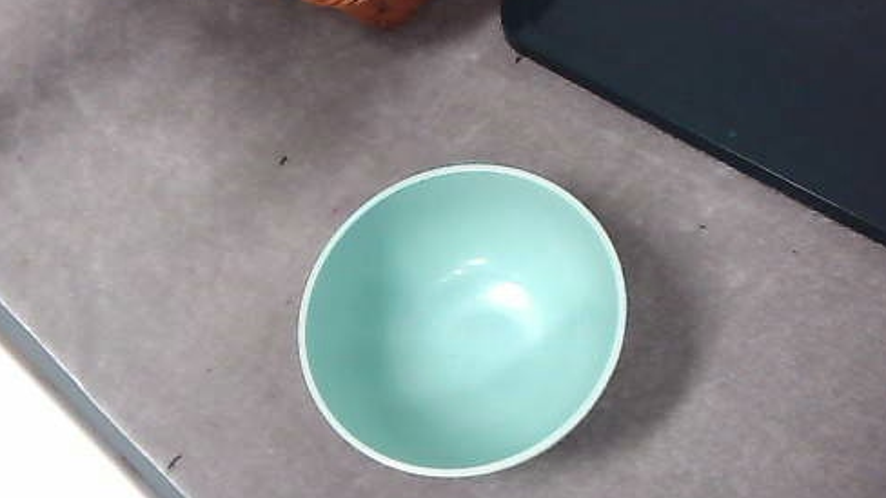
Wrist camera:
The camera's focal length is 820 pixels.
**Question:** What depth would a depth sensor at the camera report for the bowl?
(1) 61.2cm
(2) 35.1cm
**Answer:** (2)

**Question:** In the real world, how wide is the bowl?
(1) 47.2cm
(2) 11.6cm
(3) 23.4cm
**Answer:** (2)

